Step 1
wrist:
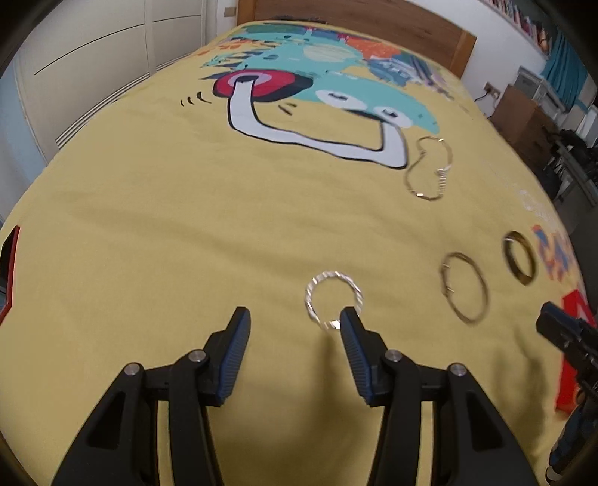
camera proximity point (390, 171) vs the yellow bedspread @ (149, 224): The yellow bedspread @ (149, 224).
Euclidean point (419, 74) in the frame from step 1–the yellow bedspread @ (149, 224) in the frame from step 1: 1178 millimetres.
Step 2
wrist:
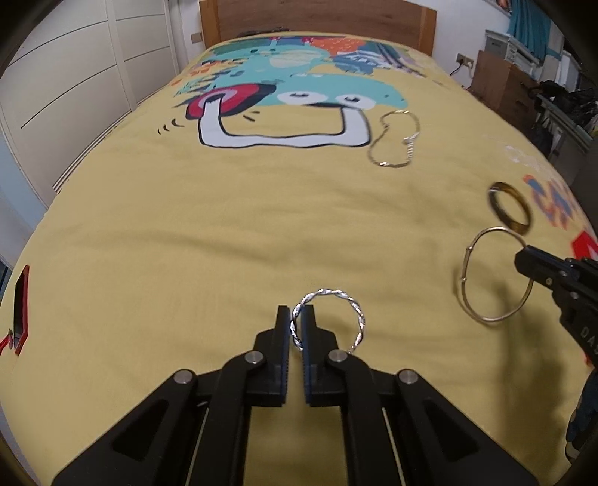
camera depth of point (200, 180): 220 millimetres.
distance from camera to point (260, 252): 167 millimetres.
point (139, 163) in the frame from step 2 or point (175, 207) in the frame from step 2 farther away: Point (139, 163) in the frame from step 2.
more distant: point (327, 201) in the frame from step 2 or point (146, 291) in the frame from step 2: Point (327, 201) in the frame from step 2.
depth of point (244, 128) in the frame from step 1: 244 millimetres.
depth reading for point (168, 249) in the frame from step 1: 156 millimetres.
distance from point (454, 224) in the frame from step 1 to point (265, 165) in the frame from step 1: 205 millimetres.
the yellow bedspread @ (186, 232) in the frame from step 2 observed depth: 182 millimetres.
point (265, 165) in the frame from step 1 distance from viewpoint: 209 millimetres.
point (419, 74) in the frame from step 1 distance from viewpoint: 699 millimetres.
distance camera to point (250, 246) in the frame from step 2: 170 millimetres.
